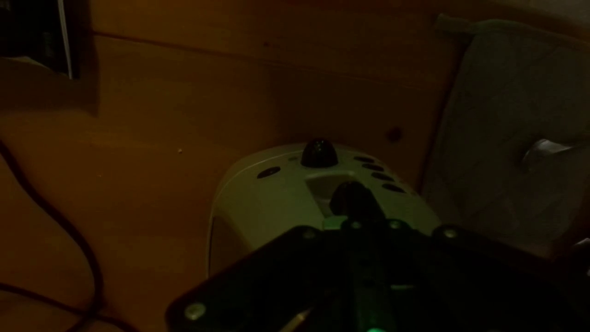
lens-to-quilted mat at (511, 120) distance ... 33 cm
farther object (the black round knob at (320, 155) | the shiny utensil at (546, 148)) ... the shiny utensil
